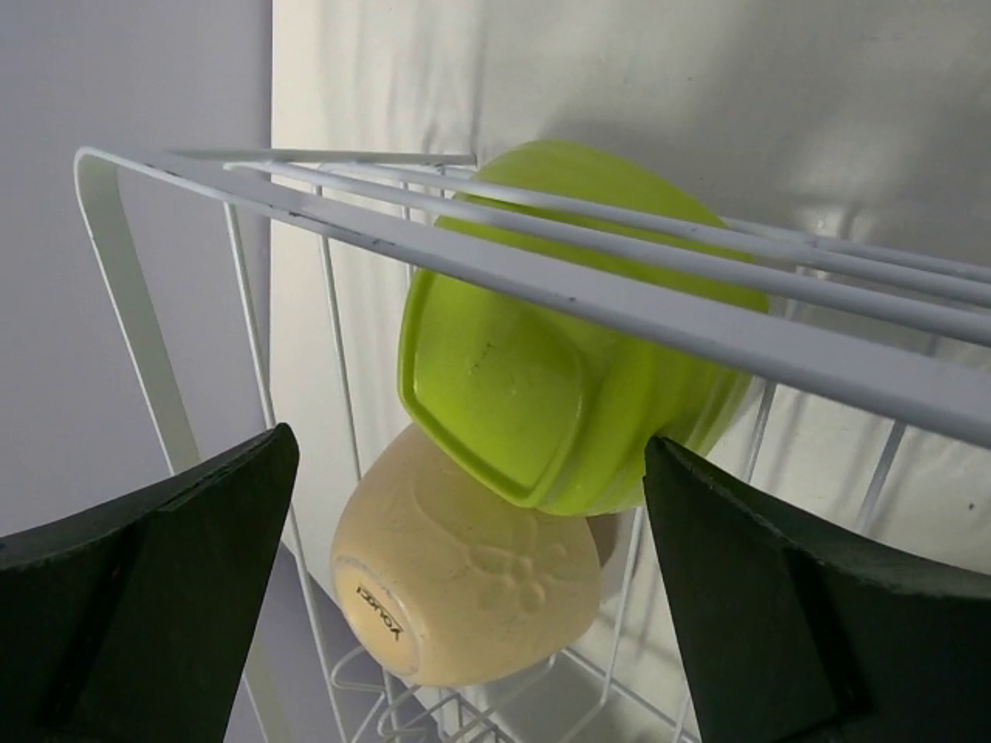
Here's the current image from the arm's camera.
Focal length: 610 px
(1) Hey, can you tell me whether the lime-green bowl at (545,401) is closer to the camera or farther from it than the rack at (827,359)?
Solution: farther
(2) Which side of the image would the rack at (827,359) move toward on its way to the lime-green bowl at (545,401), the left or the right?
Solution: left
